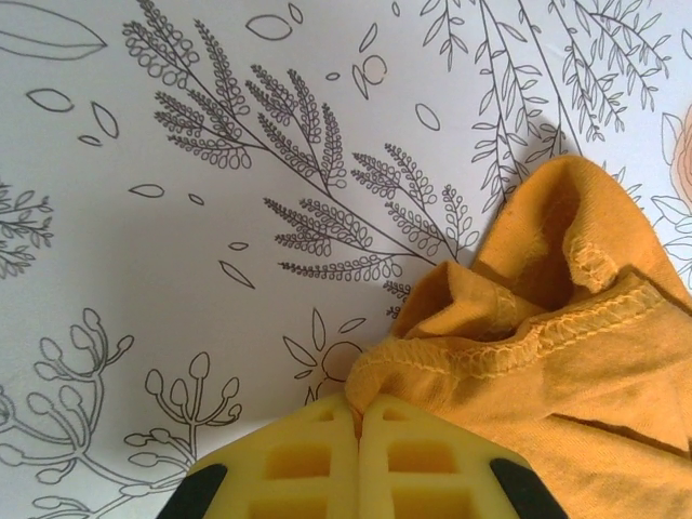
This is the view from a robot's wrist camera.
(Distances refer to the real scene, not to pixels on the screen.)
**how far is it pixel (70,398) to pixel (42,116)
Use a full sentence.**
The straight-line distance between pixel (70,398) and pixel (42,116) is 5.4 cm.

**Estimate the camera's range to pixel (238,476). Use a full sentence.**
Pixel (238,476) is at a depth of 6.1 cm.

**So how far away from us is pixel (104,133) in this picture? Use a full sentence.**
Pixel (104,133) has a depth from the camera of 7.7 cm.

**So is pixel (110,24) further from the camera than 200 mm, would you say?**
no

